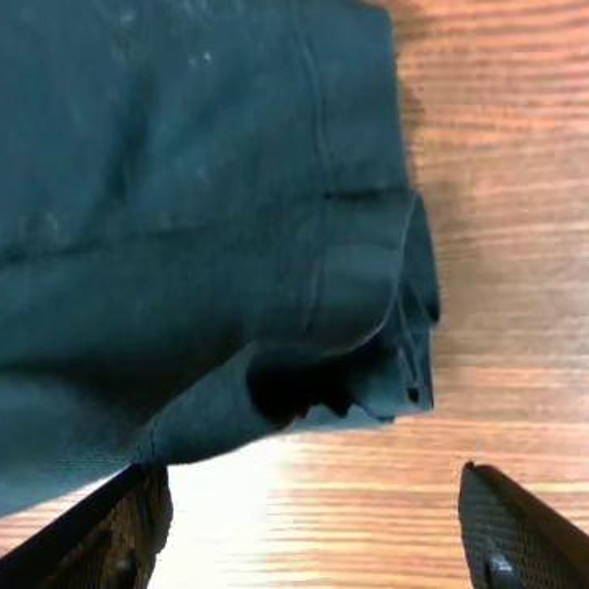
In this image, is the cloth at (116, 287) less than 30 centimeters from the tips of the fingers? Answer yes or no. Yes.
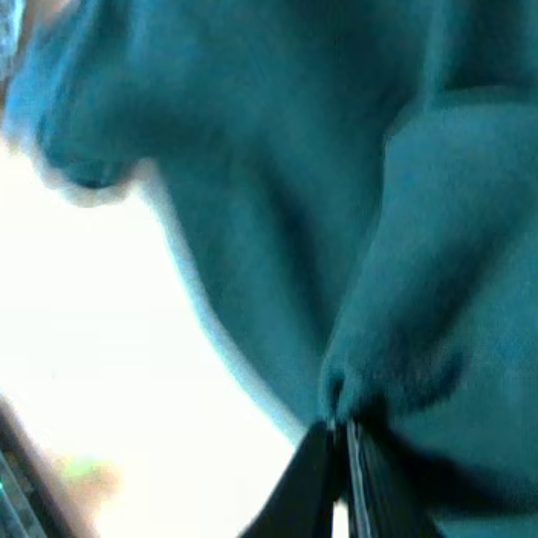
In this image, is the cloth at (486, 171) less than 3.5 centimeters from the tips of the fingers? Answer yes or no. No.
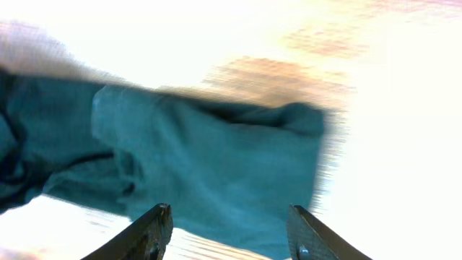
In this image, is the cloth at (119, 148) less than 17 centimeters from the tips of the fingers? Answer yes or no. Yes.
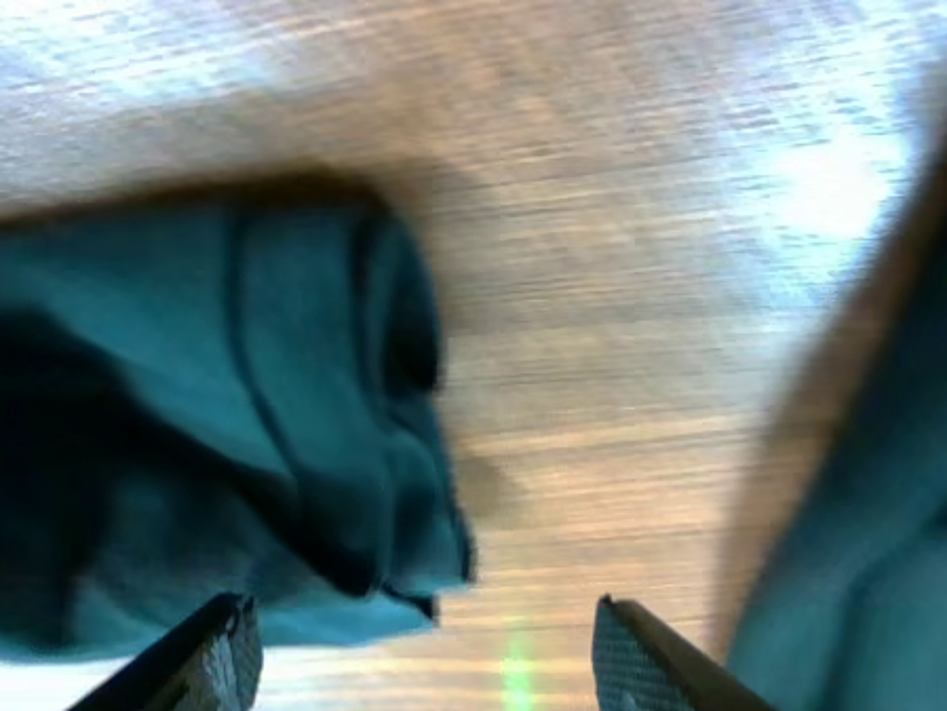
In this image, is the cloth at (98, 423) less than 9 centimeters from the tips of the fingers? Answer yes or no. Yes.
